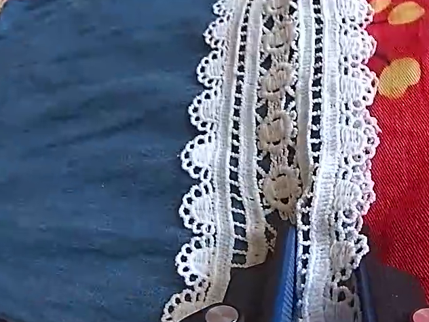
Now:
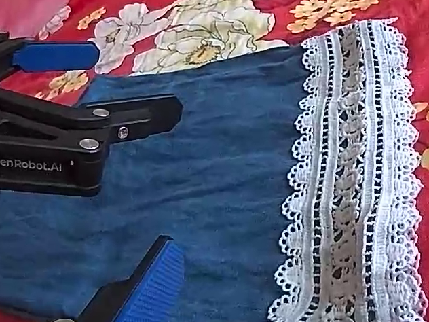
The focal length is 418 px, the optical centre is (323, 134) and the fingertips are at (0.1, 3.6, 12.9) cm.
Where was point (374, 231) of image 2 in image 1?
[311, 221]
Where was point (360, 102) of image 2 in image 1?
[291, 3]
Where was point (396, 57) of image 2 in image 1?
out of view
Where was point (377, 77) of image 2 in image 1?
out of view
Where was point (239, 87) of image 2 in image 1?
out of view
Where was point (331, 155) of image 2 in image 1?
[249, 81]
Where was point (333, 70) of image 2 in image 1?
out of view
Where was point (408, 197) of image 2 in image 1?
[362, 157]
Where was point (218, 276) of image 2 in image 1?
[105, 254]
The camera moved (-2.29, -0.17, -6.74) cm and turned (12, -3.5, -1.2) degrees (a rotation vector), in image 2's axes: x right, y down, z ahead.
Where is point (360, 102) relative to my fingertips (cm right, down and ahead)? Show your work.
Same point in image 1: (291, 3)
Lens distortion: small
Corrected for the turn = (291, 3) rotated by (-12, 3.5, 1.2) degrees = (319, 94)
Shift in x = 319 - 360 = -41 px
Pixels from centre = 319 - 323 = -4 px
Depth = (focal length * move right - pixels from centre * move ahead) / shift = (418 * (-2.29) - (-4) * (-6.74)) / (-41) = (-957.22 - 26.96) / (-41) = -984.18 / (-41) = 24.0 cm
Right of the camera = (x - centre x) * depth / focal length = (360 - 323) * 24.0 / 418 = 2.1 cm
Down from the camera = (y - centre y) * depth / focal length = (102 - 134) * 24.0 / 418 = -1.8 cm
From the fingertips = (right, down, depth) - fingertips = (2.1, -1.8, 24.0) - (0.1, 3.6, 12.9) = (2.0, -5.4, 11.1) cm
If I closed now, would that point be between the fingertips? no
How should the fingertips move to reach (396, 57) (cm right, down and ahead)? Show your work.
Same point in image 1: out of view, so can't triangulate
Depth by eye ≈ 25.3 cm
Right of the camera ≈ 4.5 cm
Down from the camera ≈ -4.8 cm
From the fingertips = (right, down, depth) - fingertips = (4.5, -4.8, 25.3) - (0.1, 3.6, 12.9) = (4.4, -8.4, 12.4) cm
If I closed now, would that point be between the fingertips? no
